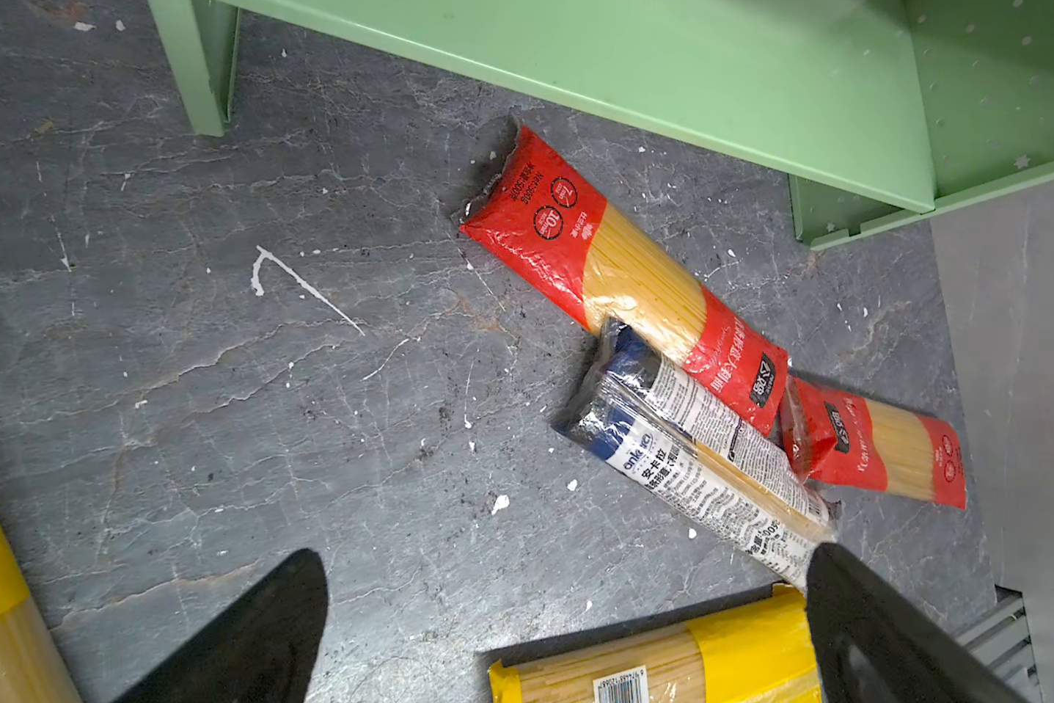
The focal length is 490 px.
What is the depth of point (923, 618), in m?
0.074
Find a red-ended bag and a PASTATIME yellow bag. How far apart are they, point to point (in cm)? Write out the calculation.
Red-ended bag: at (547, 221), depth ≈ 32.4 cm
PASTATIME yellow bag: at (689, 690), depth ≈ 31.8 cm
Gap across the image ≈ 29.9 cm
Depth gap = 32.4 - 31.8 = 0.6 cm
Total distance = √(gap across the image² + depth gap²) = √(29.9² + 0.6²) = 29.9 cm
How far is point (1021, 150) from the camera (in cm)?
35.1
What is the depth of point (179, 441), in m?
0.235
